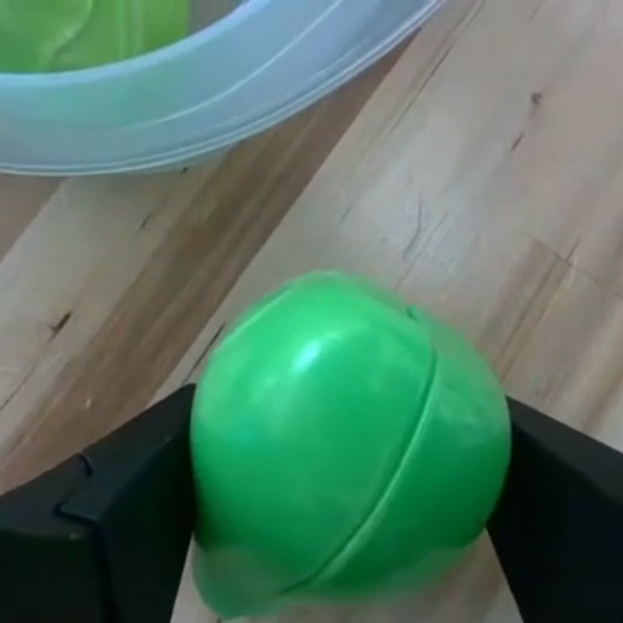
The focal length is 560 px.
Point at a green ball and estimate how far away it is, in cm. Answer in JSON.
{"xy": [350, 424], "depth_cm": 7.2}
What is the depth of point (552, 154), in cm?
12.4
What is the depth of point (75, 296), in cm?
11.8
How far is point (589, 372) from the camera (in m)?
0.118
